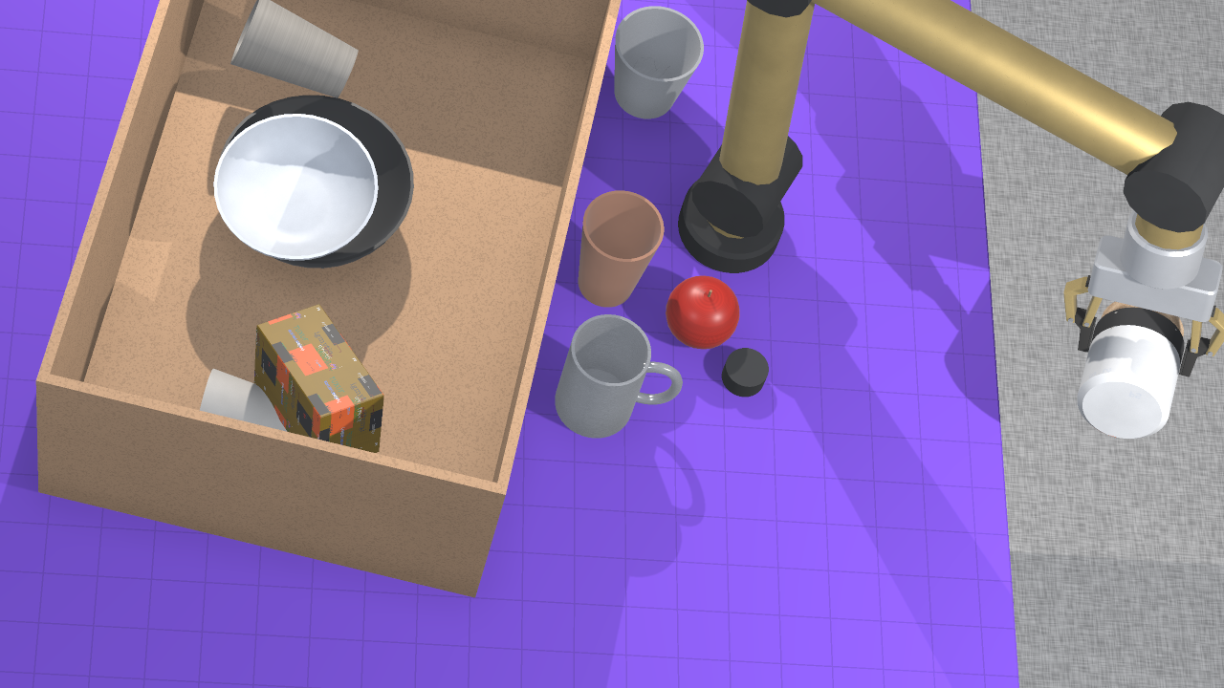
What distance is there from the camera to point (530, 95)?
2993 millimetres

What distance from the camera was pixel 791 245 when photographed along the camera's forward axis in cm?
296.3

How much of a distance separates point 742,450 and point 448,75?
1.570ft

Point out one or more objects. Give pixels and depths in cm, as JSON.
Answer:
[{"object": "cylinder", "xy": [745, 372], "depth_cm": 286.5}, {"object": "jar", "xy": [1131, 371], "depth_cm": 273.1}]

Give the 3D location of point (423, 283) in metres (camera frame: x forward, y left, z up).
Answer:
(2.877, 0.178, 0.057)

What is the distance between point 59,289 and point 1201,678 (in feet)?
5.381

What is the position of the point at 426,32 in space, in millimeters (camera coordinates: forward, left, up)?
(3008, 183, 306)

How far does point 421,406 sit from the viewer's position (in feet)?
9.241

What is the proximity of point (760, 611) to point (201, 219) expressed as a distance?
0.640m

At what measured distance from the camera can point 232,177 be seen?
281.3 cm

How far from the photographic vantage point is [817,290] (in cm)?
294.4

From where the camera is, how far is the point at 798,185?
2996mm

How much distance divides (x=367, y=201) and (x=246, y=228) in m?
0.114

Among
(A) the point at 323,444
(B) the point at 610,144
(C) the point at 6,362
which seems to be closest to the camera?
(A) the point at 323,444

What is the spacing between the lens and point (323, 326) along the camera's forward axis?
2698mm

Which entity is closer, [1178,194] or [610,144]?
[1178,194]

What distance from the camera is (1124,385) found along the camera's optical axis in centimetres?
273.3

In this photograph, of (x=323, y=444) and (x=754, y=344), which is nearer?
(x=323, y=444)
